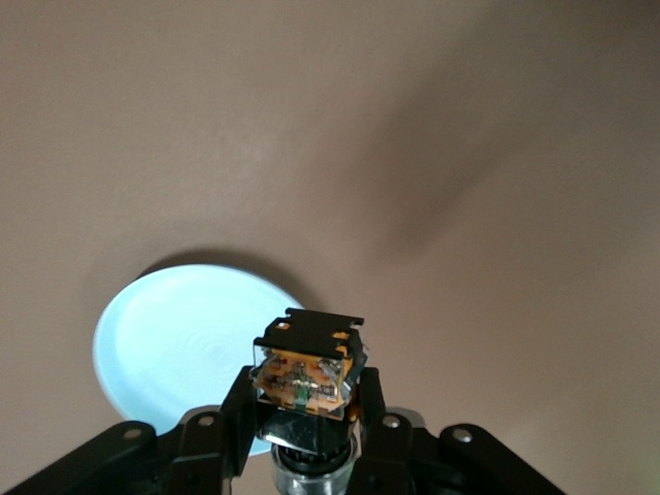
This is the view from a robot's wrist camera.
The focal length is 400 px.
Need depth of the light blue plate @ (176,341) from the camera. ~31.5cm
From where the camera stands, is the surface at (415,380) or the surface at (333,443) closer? the surface at (333,443)
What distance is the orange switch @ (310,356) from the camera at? ~12.6cm
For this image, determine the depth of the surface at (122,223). ~28.4cm
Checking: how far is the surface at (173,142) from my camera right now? ~26.1cm
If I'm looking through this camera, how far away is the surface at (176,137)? ~26.0cm
